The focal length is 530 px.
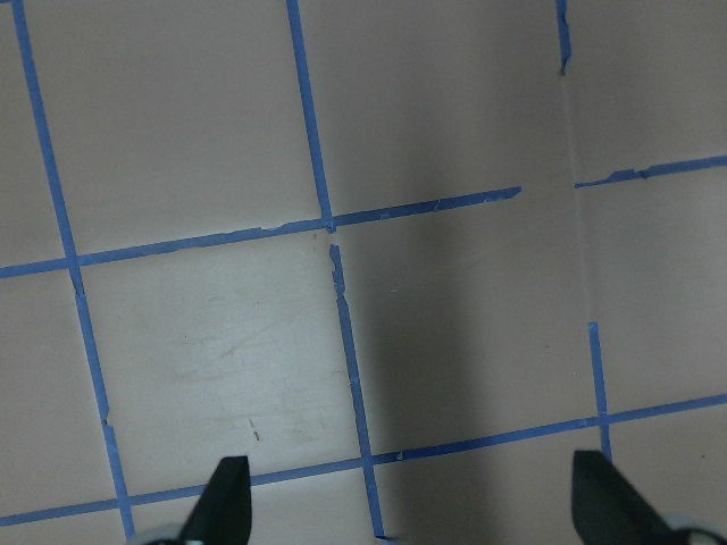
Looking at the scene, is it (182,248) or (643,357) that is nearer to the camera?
(182,248)

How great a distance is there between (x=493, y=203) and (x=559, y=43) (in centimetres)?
16.0

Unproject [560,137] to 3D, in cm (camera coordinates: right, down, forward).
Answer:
(18.5, -13.0, 50.2)

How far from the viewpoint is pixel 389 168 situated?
1.631ft

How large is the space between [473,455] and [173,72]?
46.6 cm

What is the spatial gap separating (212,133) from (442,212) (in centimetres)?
22.6

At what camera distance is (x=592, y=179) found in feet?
1.665

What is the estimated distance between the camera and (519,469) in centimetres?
53.4

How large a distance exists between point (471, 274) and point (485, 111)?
0.154 meters

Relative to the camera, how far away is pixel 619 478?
12.7cm

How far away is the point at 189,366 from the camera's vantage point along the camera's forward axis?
50.7 centimetres

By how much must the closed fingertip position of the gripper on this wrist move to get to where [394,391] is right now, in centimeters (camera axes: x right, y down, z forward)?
(1.5, 5.8, 35.9)

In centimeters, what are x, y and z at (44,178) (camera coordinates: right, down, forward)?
(-29.5, -8.8, 48.2)

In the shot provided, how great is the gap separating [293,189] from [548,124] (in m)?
0.249

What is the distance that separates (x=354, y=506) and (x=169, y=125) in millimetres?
410

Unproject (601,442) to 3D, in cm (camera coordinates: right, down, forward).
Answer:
(23.9, 17.1, 53.5)

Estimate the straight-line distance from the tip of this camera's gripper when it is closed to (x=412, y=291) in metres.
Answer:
0.354

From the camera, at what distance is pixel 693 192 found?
514 mm

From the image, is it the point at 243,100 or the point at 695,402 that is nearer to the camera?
the point at 243,100

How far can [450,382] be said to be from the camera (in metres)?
0.521

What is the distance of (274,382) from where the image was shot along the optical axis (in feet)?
1.682

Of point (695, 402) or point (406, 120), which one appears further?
point (695, 402)

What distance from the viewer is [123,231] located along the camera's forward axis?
49.1 centimetres

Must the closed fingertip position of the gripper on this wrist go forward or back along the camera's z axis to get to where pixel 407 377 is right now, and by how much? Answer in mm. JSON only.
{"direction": "forward", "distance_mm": 358}

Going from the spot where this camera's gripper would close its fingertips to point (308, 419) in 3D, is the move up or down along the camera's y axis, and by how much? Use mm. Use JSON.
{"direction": "down", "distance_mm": 85}
